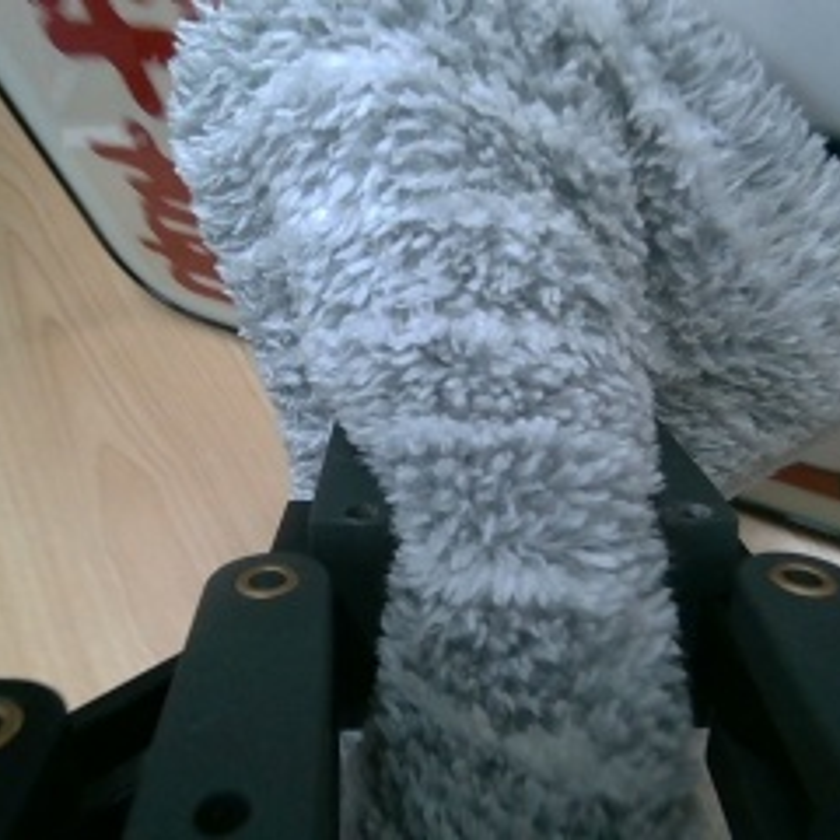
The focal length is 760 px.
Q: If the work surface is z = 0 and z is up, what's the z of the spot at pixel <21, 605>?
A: Around 0 mm.
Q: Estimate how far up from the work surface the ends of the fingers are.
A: Around 75 mm.
